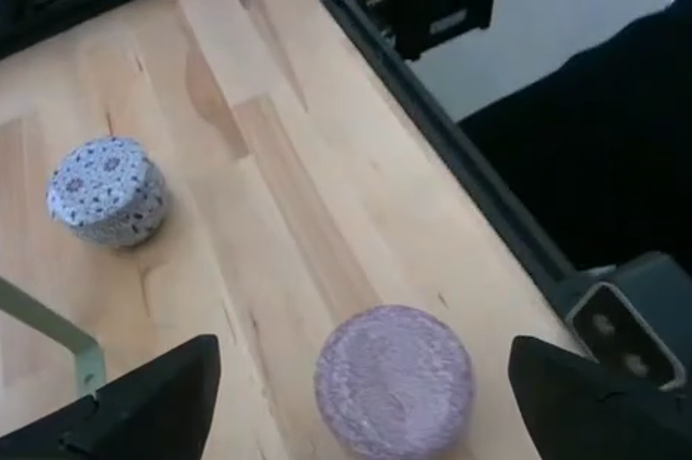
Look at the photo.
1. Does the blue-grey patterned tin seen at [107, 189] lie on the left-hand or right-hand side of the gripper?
left
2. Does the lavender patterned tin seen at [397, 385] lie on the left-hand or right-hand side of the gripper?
right
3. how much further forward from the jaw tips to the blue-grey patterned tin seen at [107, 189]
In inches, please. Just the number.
6.2
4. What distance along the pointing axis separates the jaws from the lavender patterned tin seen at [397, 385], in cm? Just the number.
5.9
